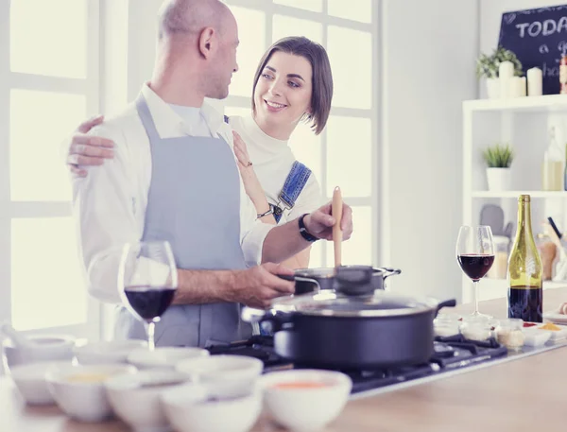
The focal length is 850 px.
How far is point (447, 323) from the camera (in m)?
1.79
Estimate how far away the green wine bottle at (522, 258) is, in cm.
217.8
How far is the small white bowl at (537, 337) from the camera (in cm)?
179.0
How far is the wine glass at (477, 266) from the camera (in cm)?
213.9
